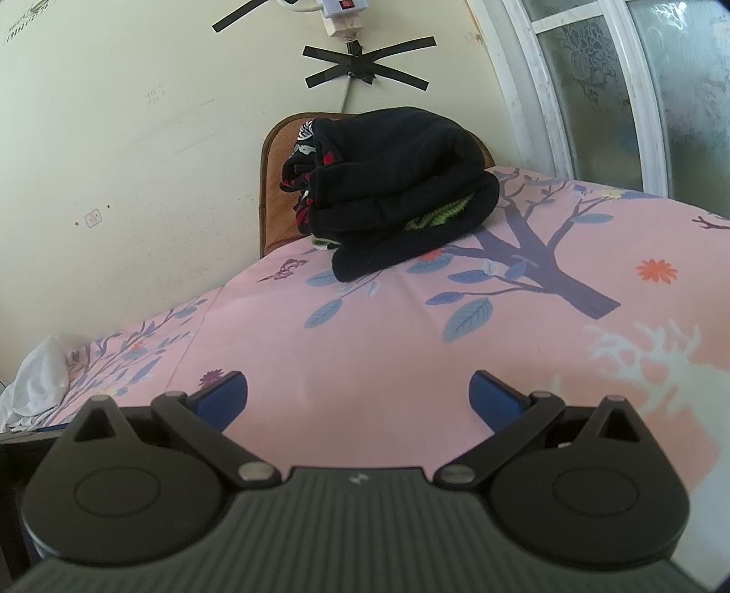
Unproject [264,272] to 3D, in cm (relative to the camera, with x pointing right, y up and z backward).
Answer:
(-12.0, 3.5, -42.8)

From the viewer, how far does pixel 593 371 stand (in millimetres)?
130

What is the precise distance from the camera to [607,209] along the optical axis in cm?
24.6

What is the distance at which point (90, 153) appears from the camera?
0.379m

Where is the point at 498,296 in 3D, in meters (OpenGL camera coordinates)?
(0.089, 0.002, -0.207)

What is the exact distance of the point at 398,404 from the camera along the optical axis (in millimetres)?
170

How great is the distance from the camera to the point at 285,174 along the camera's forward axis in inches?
14.36

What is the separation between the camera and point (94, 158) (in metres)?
0.385

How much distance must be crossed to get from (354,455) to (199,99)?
0.492m

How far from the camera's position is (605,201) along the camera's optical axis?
0.259 metres

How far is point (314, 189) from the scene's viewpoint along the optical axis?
0.278 m

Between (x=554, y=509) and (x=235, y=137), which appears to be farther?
(x=235, y=137)

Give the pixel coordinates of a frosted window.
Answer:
(662,91)

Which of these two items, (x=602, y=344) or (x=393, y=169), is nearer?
(x=602, y=344)

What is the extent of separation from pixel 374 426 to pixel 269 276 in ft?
0.923

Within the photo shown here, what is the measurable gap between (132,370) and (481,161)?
42.6 centimetres

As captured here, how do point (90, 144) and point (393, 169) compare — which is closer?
point (393, 169)

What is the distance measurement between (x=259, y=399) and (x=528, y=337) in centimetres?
16.9
